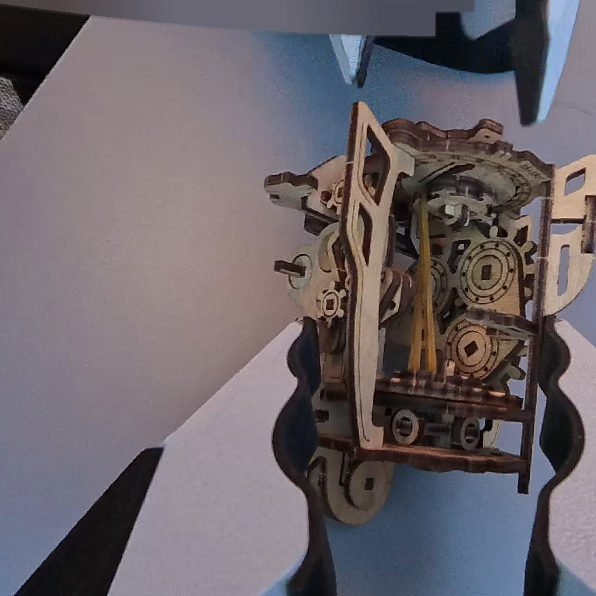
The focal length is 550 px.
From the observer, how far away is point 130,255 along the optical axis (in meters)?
0.221

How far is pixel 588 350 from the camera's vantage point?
0.105 m

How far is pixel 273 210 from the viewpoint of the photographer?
23.0 centimetres

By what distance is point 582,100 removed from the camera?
26.3cm

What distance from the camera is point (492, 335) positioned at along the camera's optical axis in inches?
5.08

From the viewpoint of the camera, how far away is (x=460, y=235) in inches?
5.56

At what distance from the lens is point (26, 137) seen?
9.66 inches

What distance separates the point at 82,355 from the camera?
7.96 inches

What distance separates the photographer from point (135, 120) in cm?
25.1

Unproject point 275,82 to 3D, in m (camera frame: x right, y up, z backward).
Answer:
(-0.004, 0.091, -0.263)
